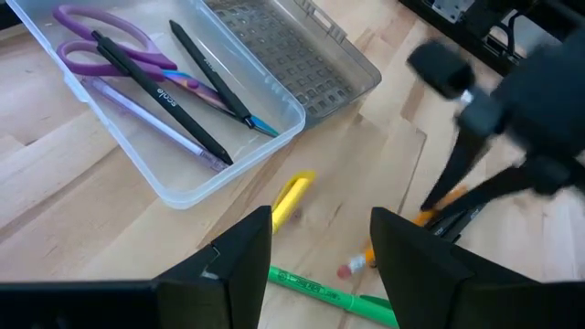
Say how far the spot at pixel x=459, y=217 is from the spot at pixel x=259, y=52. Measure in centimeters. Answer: 26.7cm
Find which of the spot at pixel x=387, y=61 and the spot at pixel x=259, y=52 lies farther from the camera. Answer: the spot at pixel x=387, y=61
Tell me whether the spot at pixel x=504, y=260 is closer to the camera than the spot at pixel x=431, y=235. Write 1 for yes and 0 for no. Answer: 0
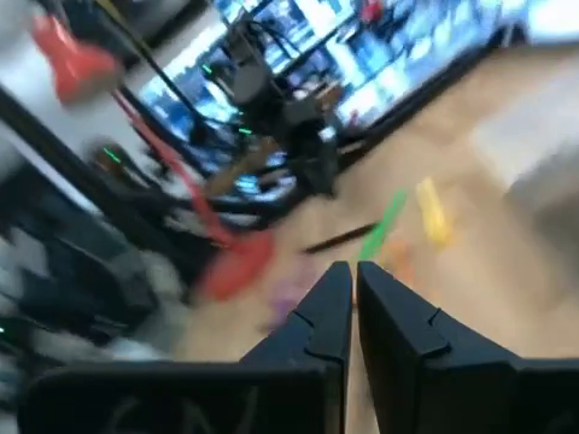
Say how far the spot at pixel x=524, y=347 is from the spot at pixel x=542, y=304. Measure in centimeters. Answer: 3.5cm
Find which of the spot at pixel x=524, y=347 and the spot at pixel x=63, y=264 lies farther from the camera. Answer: the spot at pixel x=63, y=264
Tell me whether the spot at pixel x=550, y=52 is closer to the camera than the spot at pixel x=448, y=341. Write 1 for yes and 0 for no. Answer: 0
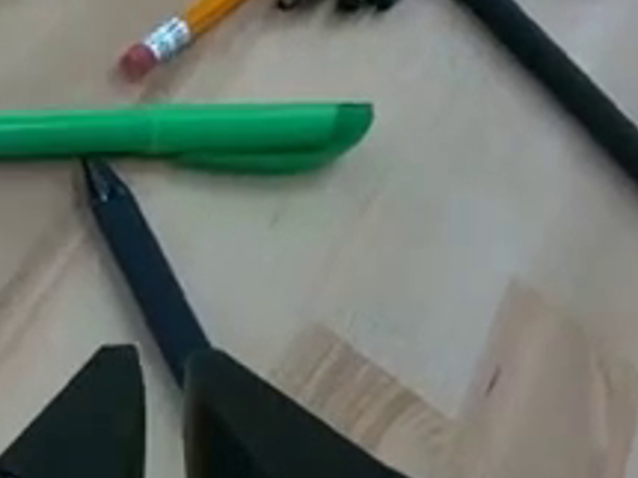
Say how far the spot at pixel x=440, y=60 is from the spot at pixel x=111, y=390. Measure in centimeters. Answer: 22.0cm
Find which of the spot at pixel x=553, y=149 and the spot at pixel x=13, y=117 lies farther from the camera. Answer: the spot at pixel x=553, y=149
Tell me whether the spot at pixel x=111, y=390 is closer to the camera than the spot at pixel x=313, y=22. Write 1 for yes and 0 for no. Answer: 1
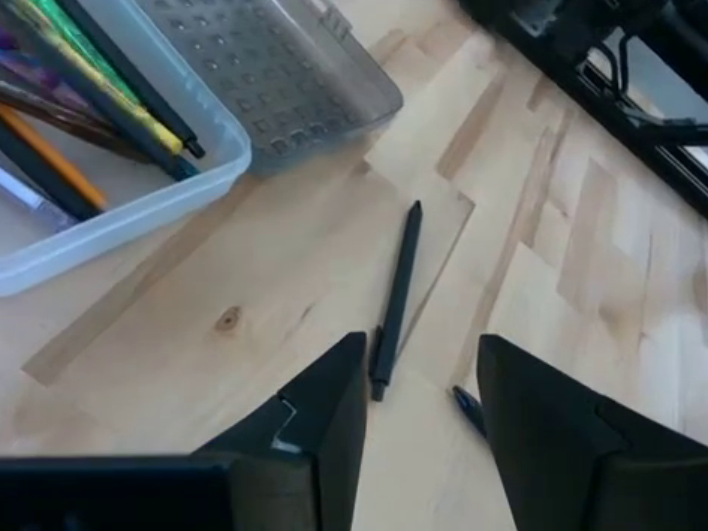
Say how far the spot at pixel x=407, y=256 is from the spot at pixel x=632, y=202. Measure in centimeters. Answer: 33.0cm
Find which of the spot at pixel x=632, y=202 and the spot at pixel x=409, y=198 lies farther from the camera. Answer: the spot at pixel x=632, y=202
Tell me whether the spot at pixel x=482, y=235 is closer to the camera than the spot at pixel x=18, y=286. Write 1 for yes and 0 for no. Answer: 0
